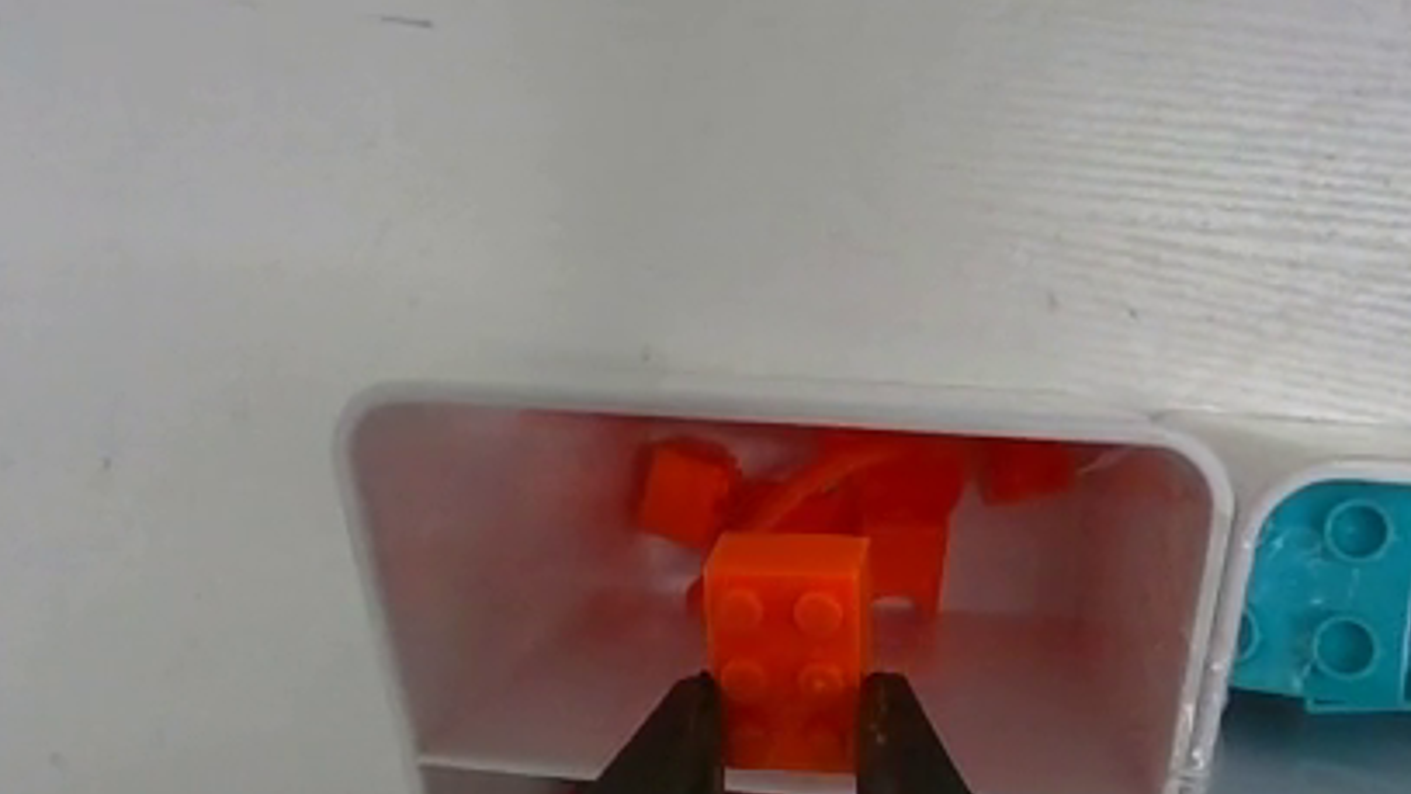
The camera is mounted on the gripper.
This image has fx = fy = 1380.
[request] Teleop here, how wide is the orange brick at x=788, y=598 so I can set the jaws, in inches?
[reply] roughly 0.7 inches
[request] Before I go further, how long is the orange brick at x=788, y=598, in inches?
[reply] roughly 1.0 inches
